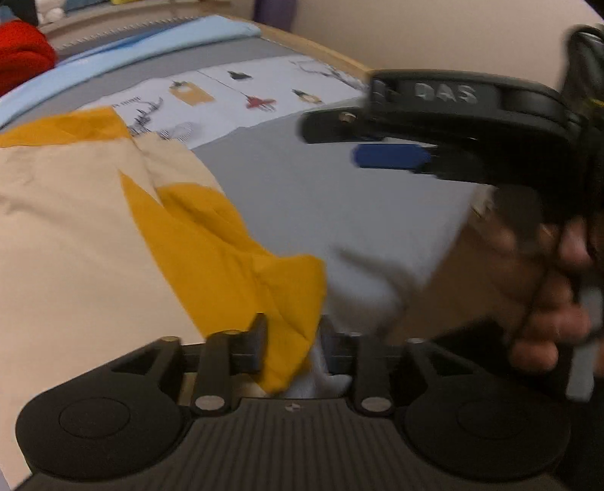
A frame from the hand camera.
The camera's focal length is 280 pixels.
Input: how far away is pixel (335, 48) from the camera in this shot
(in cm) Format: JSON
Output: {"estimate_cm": 113.4}
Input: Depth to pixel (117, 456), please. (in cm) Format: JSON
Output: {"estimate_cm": 3.4}
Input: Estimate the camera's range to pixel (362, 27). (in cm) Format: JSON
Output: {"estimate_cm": 98.9}
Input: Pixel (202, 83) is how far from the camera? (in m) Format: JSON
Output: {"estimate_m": 0.538}
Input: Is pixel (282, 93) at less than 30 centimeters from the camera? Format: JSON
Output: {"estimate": false}
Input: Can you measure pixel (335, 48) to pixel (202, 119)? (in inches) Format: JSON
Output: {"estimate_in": 42.4}
